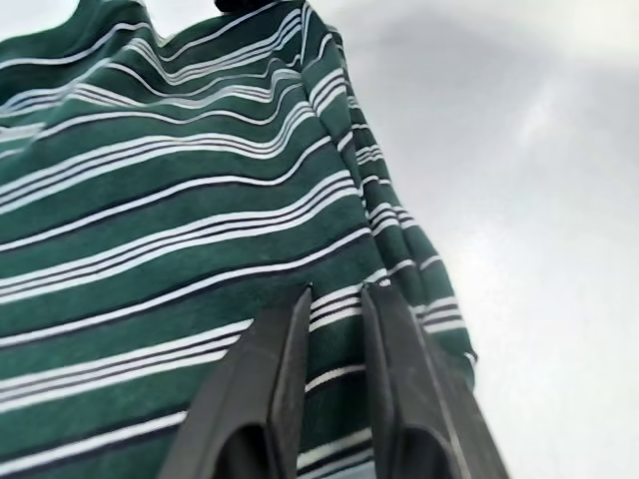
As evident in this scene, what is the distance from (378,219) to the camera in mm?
112

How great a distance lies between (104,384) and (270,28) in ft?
0.609

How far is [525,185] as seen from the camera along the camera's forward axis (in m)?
0.138

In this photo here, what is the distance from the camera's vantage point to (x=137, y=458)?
0.081 meters

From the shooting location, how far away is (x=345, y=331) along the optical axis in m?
0.095

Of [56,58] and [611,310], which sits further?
[56,58]

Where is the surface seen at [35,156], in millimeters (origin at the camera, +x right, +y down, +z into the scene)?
(-114, -41, 118)

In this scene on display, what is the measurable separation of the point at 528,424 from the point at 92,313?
14.3 centimetres

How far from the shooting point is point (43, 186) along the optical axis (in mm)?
114

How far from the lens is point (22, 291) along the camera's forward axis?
0.104m

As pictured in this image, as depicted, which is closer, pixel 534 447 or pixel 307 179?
pixel 534 447

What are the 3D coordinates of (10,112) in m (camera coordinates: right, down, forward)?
(-0.154, -0.072, 0.144)

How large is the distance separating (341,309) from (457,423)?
4.9cm

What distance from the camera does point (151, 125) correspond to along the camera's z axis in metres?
0.131

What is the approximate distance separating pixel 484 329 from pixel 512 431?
0.031 m

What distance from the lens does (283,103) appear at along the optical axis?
0.143 meters

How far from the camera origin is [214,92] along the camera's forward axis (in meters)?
0.152

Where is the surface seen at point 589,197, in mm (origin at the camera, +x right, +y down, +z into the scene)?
(117, -28, 134)

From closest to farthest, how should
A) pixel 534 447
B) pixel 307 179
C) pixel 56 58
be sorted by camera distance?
1. pixel 534 447
2. pixel 307 179
3. pixel 56 58

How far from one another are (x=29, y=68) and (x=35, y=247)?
0.392 feet

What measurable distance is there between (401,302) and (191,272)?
0.231ft

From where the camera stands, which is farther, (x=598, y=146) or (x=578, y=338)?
(x=598, y=146)

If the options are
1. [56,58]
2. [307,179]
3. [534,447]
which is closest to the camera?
[534,447]
